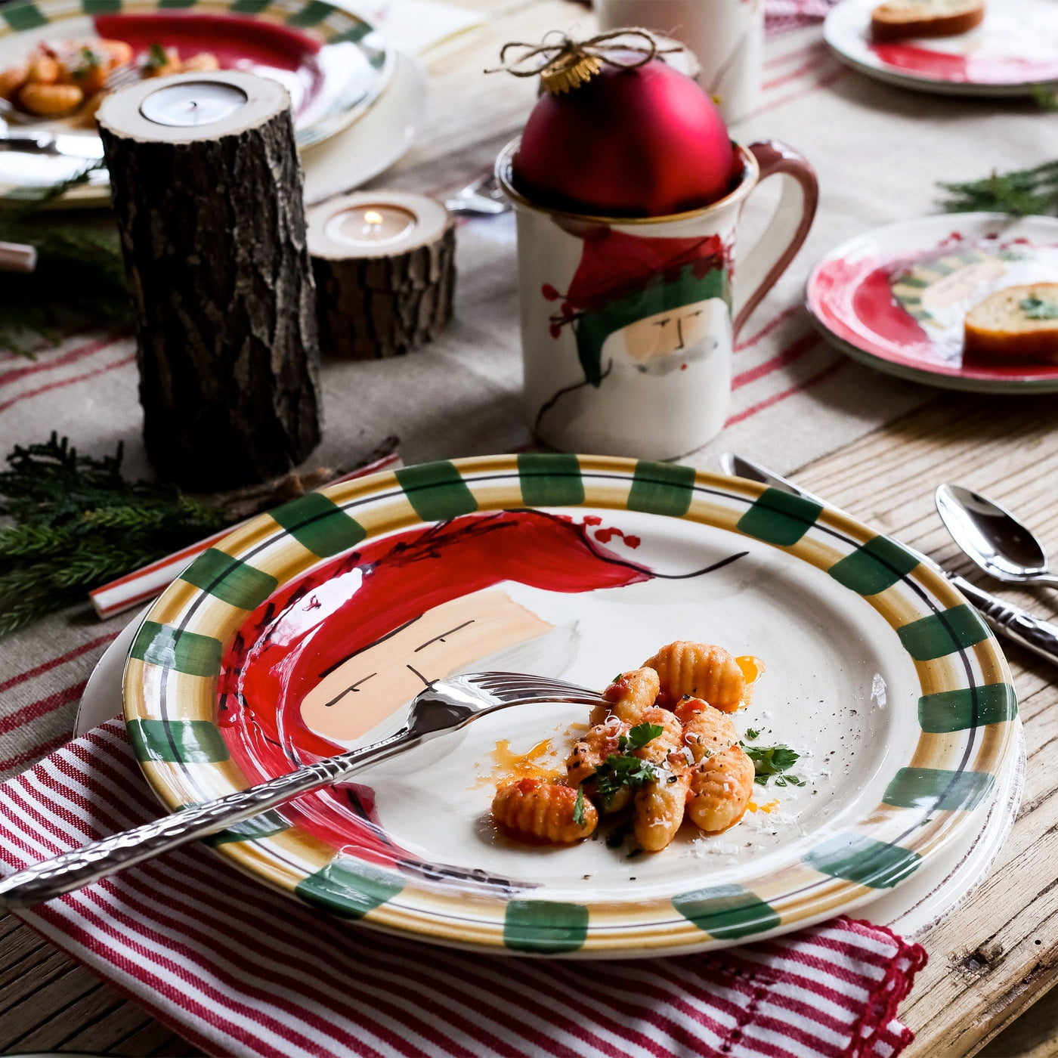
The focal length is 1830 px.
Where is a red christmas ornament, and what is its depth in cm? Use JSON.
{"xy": [624, 140], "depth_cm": 66.2}
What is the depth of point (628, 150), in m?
0.66
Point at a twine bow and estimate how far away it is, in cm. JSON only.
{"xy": [578, 57], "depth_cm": 66.4}
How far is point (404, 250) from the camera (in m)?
0.80
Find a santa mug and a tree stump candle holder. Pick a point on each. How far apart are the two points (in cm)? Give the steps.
Santa mug: pixel (645, 311), depth ≈ 69.3 cm
Tree stump candle holder: pixel (215, 273), depth ≈ 69.7 cm
Gap in the image plane ≈ 16.4 cm
Depth gap = 69.7 - 69.3 = 0.4 cm
Total distance = √(gap in the image plane² + depth gap²) = √(16.4² + 0.4²) = 16.4 cm
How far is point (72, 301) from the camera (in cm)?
87.3
